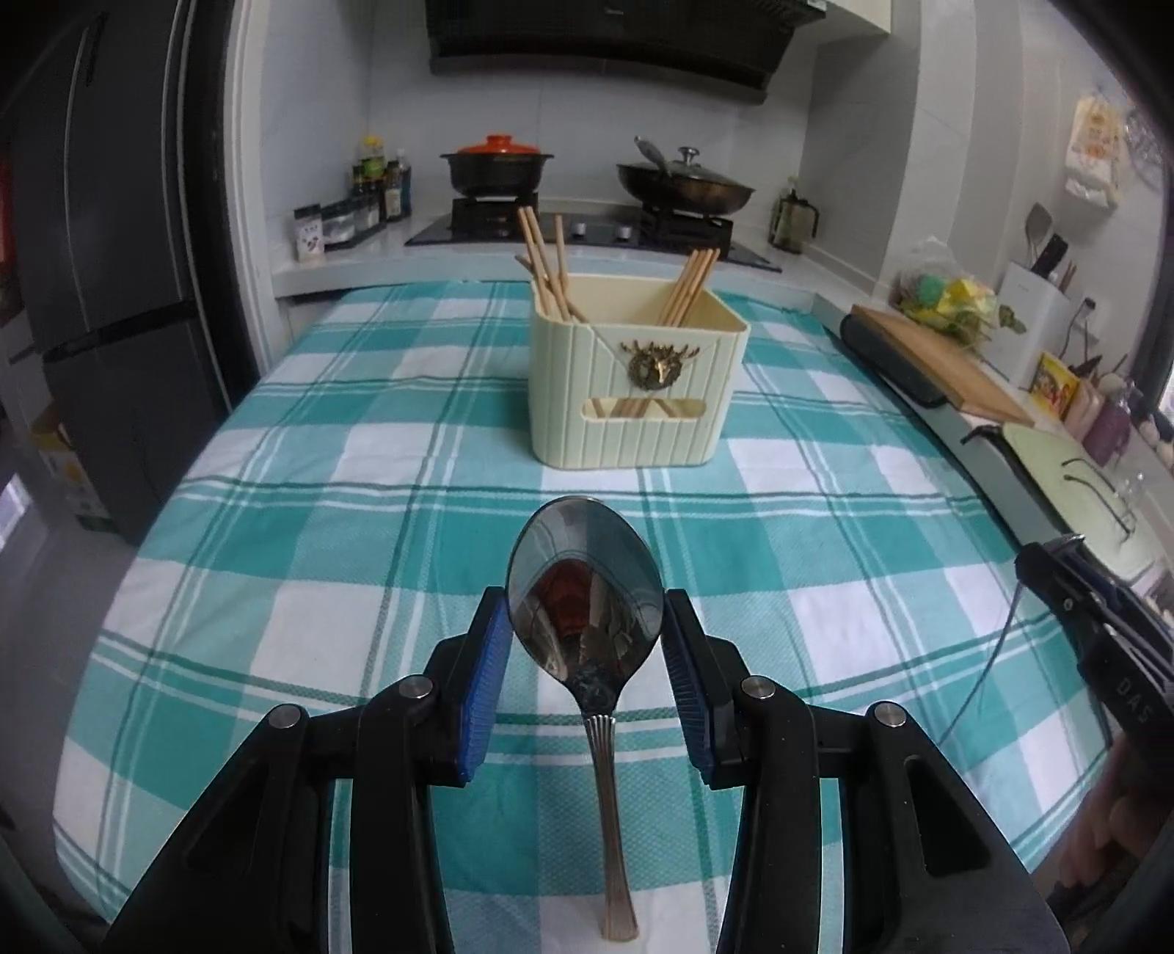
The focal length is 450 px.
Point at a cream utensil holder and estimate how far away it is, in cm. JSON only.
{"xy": [580, 365], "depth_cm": 29.4}
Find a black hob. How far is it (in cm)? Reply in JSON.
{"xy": [650, 230], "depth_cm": 87.6}
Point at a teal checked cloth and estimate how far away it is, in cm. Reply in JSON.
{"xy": [340, 531], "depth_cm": 28.4}
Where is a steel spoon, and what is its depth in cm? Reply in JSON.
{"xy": [585, 591], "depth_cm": 10.8}
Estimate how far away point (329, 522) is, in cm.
28.9
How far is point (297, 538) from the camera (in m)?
0.275
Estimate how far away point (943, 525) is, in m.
0.340
